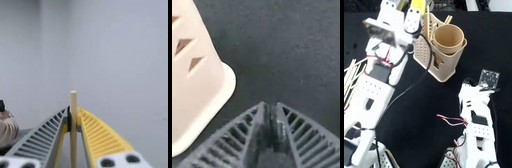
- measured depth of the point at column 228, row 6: 24 cm.
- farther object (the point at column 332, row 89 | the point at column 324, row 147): The point at column 332, row 89.
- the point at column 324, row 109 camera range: 18 cm.
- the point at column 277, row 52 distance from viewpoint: 21 cm.
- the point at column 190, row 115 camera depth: 18 cm.
